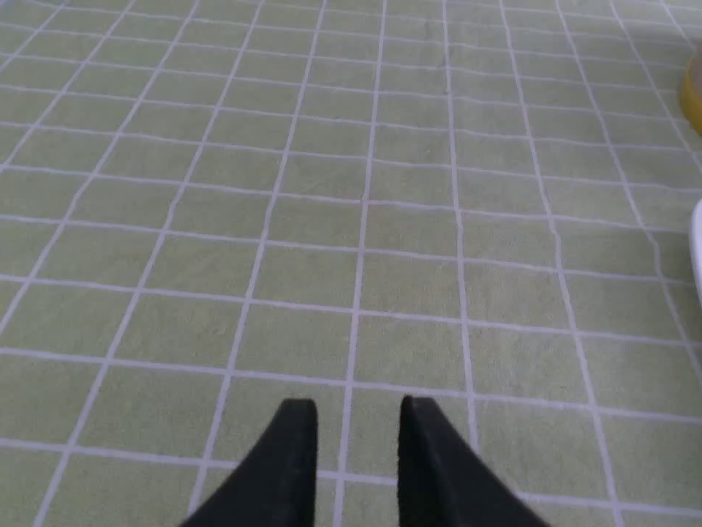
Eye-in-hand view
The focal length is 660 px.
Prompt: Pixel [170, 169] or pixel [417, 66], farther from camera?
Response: Pixel [417, 66].

